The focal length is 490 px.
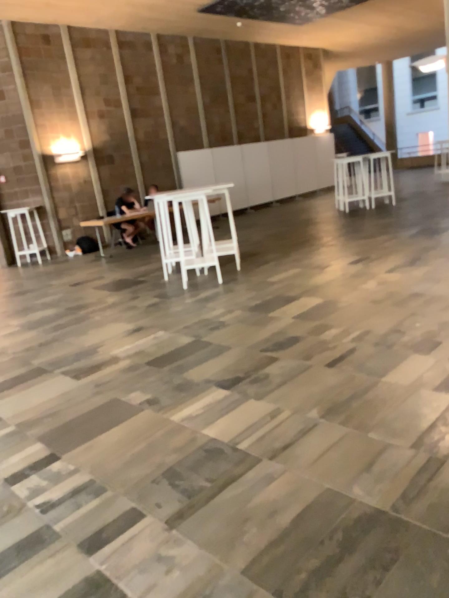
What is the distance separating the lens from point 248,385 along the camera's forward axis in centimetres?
329

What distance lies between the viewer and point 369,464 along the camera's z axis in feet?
7.54

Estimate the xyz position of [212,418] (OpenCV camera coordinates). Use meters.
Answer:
(-0.06, 0.75, 2.93)

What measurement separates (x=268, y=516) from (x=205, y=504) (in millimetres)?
298

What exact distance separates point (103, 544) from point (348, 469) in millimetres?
1128

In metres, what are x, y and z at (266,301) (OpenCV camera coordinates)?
(0.44, 0.09, 4.99)

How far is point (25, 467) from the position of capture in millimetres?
2709

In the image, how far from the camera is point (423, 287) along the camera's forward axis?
15.4 ft

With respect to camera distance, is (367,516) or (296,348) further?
(296,348)

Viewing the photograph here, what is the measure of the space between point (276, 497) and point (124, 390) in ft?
5.38

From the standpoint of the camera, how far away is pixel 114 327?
193 inches

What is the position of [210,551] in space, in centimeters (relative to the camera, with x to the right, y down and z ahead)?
(-5, 101, 193)

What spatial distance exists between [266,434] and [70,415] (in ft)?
4.43

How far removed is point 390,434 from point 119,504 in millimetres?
1370

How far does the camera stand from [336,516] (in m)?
2.01

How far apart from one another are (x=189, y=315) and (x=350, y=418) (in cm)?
247

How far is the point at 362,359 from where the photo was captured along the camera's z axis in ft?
11.2

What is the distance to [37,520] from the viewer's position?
2254 millimetres

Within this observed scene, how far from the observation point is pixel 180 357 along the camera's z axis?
394cm
